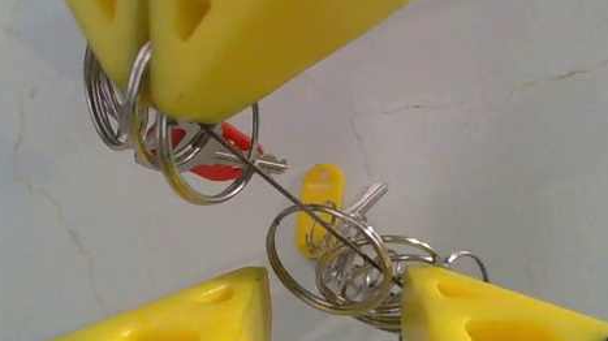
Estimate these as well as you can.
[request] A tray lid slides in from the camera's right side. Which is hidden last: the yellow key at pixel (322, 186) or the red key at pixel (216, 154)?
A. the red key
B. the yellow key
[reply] A. the red key
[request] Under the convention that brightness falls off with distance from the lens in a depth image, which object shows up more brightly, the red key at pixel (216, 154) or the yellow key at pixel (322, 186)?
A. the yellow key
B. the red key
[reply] B. the red key
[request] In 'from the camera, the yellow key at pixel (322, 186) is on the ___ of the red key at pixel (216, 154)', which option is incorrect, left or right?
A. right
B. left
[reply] B. left
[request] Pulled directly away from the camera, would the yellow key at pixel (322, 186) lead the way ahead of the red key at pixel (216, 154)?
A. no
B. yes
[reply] B. yes
